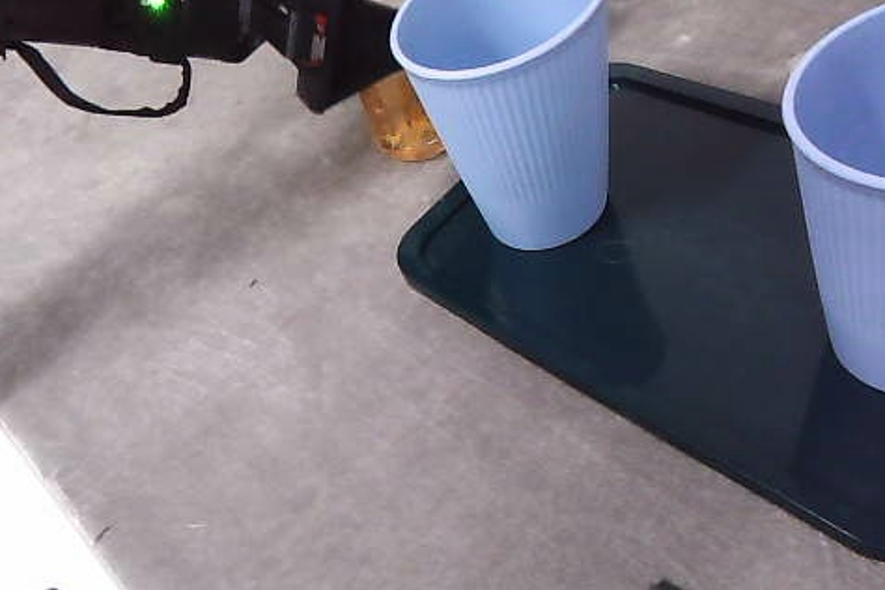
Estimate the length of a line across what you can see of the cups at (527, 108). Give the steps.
True size ~ 7.3 cm
Edge pixels: (424, 108), (607, 108)
Apparent size = 607 - 424 = 183 px
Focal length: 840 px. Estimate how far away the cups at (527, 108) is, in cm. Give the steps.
Distance = focal length * true size / apparent size = 840 * 7.3 / 183 = 33.5 cm
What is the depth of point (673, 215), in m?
0.371
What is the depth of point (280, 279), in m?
0.453
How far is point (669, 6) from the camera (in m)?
0.454
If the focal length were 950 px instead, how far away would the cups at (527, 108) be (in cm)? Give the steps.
Distance = focal length * true size / apparent size = 950 * 7.3 / 183 = 37.9 cm
